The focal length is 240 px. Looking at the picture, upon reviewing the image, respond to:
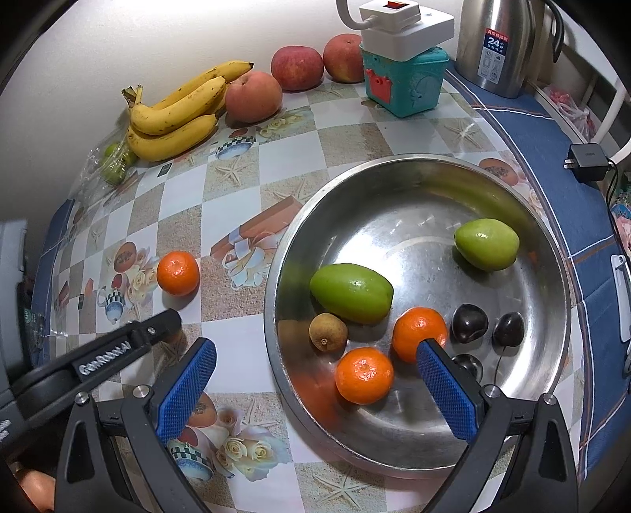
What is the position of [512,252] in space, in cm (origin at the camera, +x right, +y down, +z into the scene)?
(14.3, -1.4, 13.1)

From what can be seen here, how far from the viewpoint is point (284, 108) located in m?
0.265

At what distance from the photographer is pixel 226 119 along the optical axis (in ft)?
0.935

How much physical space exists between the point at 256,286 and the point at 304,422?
111 mm

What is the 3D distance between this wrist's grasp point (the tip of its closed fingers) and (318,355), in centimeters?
4.1

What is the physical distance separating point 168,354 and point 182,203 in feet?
0.534

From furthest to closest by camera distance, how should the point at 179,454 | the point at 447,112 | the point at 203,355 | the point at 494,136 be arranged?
the point at 447,112
the point at 494,136
the point at 179,454
the point at 203,355

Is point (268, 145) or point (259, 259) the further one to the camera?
point (268, 145)

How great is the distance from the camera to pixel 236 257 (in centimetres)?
20.4

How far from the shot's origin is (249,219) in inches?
8.38

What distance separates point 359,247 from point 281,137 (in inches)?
6.36

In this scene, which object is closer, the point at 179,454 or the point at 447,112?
the point at 179,454

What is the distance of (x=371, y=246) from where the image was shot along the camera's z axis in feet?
0.607

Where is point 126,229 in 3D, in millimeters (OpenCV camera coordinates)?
(-257, -57, 253)

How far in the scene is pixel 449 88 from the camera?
0.235 metres

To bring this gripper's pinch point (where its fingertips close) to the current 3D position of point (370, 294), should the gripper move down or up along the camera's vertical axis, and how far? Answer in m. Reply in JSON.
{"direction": "up", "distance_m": 0.022}

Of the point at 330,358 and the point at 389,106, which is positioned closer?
the point at 330,358

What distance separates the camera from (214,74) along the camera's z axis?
23.1 cm

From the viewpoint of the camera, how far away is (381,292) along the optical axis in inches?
5.66

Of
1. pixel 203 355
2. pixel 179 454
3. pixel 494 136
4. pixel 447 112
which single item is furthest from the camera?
pixel 447 112

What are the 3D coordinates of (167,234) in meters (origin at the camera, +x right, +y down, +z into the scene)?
(-0.164, -0.040, 0.231)

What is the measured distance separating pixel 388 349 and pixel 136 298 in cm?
25.9

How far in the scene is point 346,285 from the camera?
0.148 m

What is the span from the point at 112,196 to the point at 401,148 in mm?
445

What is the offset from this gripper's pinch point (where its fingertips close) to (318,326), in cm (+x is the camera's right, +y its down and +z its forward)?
(0.1, -0.1, 2.4)

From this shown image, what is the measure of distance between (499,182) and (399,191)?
0.090 metres

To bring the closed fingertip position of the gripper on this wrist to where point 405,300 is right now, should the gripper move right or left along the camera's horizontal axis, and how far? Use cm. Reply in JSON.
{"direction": "right", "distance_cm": 6.6}
